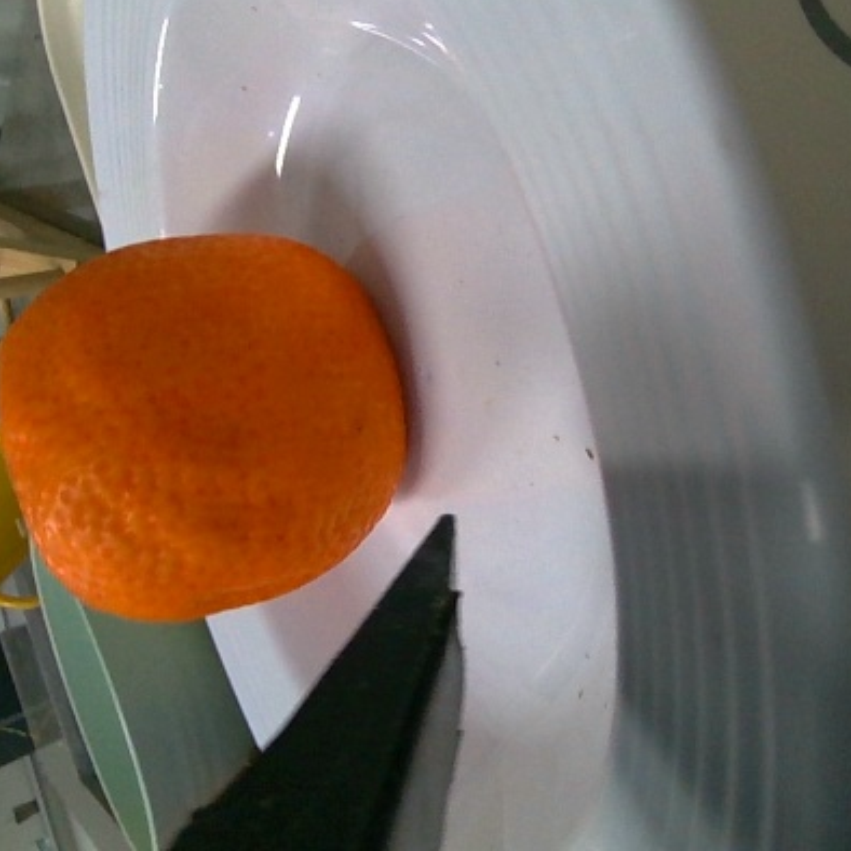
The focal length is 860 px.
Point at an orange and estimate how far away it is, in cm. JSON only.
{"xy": [201, 402], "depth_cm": 12.8}
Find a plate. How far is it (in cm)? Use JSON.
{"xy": [392, 42], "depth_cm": 13.3}
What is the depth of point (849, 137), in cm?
8.3
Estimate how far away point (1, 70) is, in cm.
40.5
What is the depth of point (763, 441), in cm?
6.2
